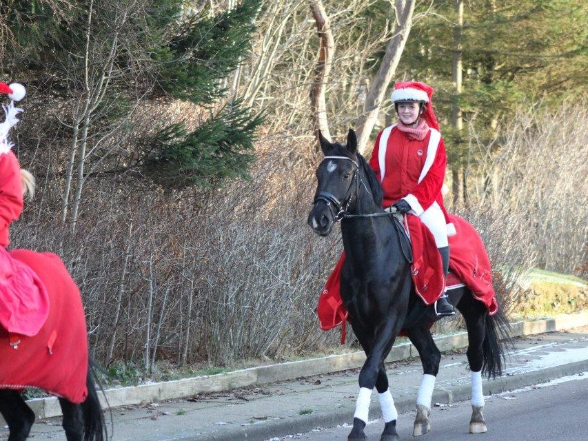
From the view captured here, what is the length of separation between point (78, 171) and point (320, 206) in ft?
24.2

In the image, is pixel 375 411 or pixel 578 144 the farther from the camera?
pixel 578 144

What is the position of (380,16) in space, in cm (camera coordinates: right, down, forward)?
(252, -596, 4930)

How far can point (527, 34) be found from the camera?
53.2 metres

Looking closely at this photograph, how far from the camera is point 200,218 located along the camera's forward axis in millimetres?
18793

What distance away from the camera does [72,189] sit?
19641mm

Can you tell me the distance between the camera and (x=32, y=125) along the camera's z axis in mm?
19400

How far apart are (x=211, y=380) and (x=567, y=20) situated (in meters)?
38.5

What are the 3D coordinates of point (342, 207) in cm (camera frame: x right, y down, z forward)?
(37, -10, 1270)

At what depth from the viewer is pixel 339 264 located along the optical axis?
13.8 m

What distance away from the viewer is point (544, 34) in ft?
175

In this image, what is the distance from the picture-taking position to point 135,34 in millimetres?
18196

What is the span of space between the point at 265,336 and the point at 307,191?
4.18 m

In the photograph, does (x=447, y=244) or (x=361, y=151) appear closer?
(x=447, y=244)

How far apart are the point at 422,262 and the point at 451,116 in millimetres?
41201

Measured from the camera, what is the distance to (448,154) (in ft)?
172

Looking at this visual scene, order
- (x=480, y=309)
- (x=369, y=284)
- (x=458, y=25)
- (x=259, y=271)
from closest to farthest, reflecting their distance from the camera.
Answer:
1. (x=369, y=284)
2. (x=480, y=309)
3. (x=259, y=271)
4. (x=458, y=25)

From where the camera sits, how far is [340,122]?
39515mm

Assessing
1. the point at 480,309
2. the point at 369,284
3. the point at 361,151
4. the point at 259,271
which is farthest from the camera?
the point at 361,151

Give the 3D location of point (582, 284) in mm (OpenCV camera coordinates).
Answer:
(5356, 1195, 31218)

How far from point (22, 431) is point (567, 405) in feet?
25.6

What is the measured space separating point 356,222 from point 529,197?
84.7 ft

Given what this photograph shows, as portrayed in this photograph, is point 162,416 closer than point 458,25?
Yes
